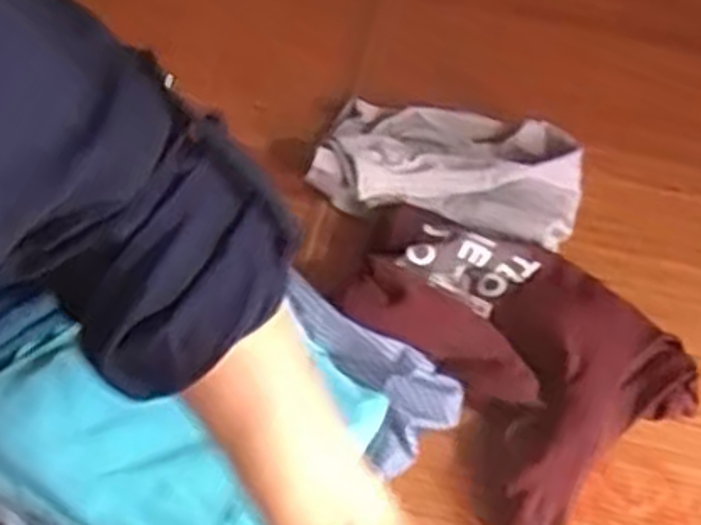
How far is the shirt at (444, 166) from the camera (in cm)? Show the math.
Edges: (315, 145), (581, 192)
Actual size ≈ 21.9 cm
Apparent size = √((581 − 315)² + (192 − 145)²) = 270 px
Focal length ≈ 1030 px
Depth = focal length × actual size ÷ apparent size = 1030 × 21.9 ÷ 270 = 83.5 cm
